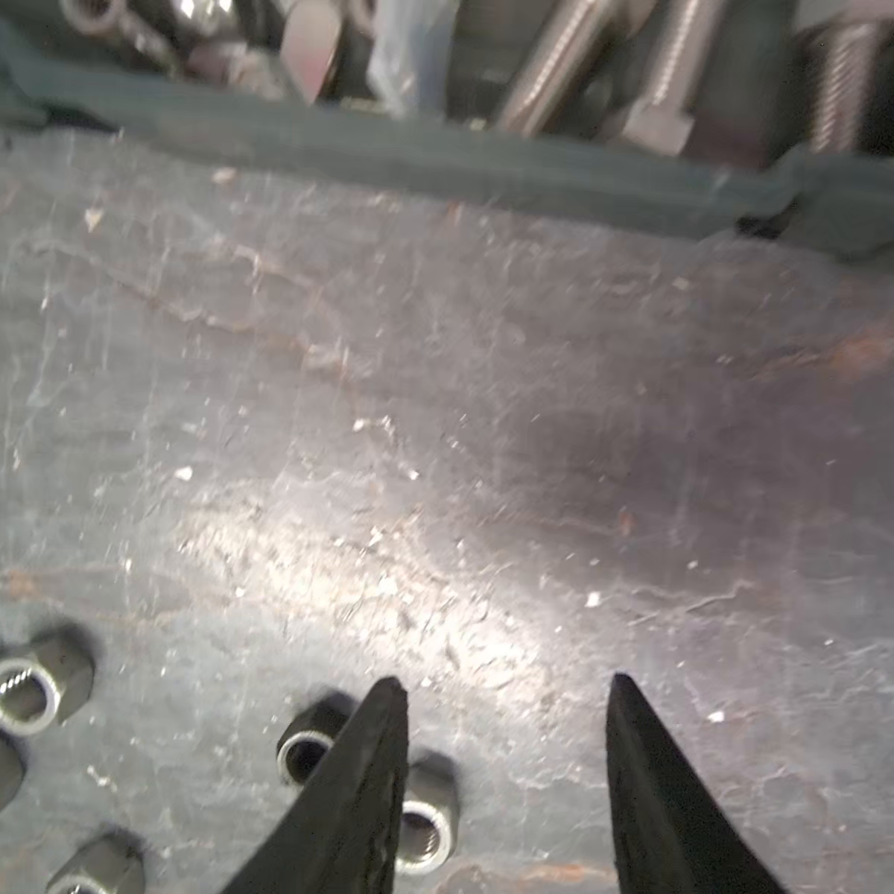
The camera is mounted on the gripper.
<question>Follow the gripper's pointing line: does it get within 4 cm of the silver nut at pixel column 423, row 828? (yes/no)</question>
<answer>no</answer>
<question>camera to the silver nut at pixel column 423, row 828 distance pls
Reply in plain English.</question>
<answer>The camera is 15.5 cm from the silver nut at pixel column 423, row 828.</answer>
